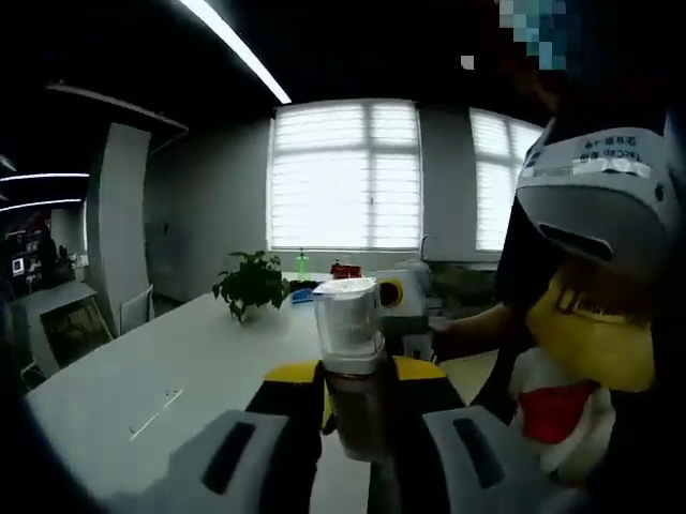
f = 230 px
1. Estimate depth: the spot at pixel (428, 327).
roughly 210 mm
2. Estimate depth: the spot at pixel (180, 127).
roughly 2231 mm
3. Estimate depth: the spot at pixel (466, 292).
roughly 2030 mm
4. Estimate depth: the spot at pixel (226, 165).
roughly 2471 mm
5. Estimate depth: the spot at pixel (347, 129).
roughly 2342 mm
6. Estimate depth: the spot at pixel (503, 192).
roughly 2229 mm
